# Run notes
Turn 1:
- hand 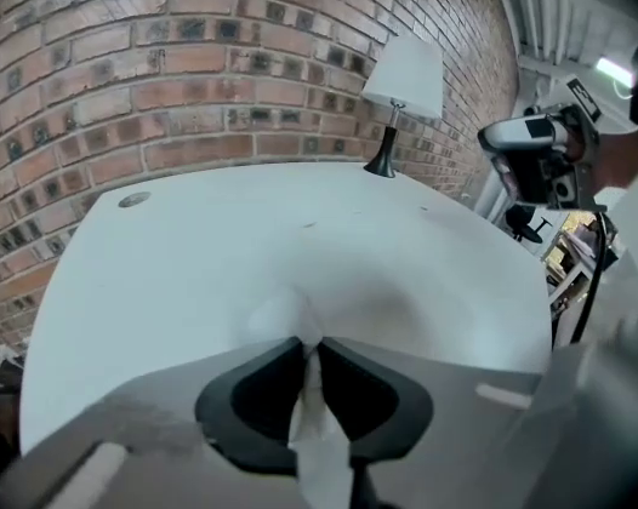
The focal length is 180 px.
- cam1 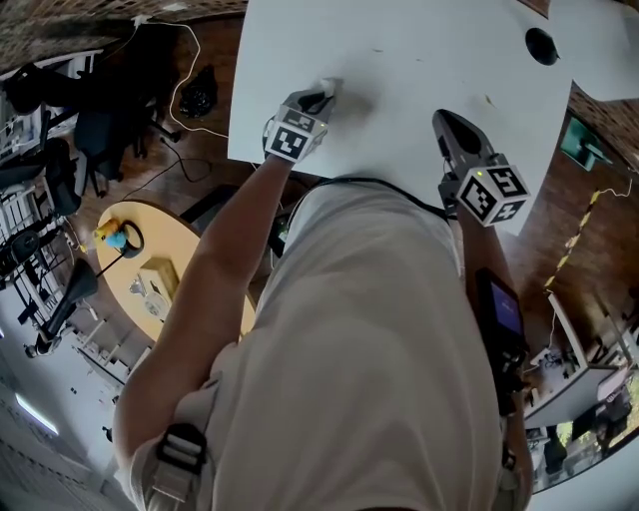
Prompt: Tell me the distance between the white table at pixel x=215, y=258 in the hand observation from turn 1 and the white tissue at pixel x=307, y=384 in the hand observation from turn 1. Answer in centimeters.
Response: 13.4 cm

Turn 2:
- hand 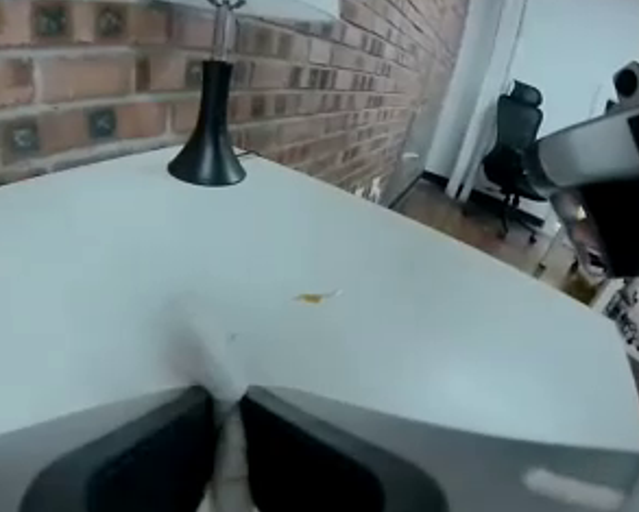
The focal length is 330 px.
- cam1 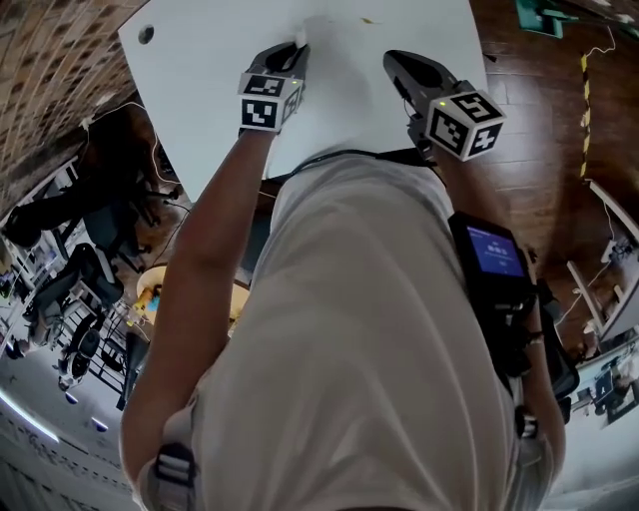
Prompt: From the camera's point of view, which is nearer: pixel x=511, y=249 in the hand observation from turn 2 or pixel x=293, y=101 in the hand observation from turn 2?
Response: pixel x=293, y=101 in the hand observation from turn 2

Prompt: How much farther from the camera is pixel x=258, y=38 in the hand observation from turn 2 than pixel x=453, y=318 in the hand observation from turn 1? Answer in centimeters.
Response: 33.6 cm

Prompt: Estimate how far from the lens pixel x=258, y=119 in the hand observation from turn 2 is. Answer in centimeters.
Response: 59.3 cm

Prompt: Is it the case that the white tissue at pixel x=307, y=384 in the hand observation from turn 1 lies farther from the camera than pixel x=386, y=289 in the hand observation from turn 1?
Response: no

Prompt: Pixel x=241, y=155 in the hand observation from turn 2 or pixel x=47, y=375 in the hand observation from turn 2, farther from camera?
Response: pixel x=241, y=155 in the hand observation from turn 2

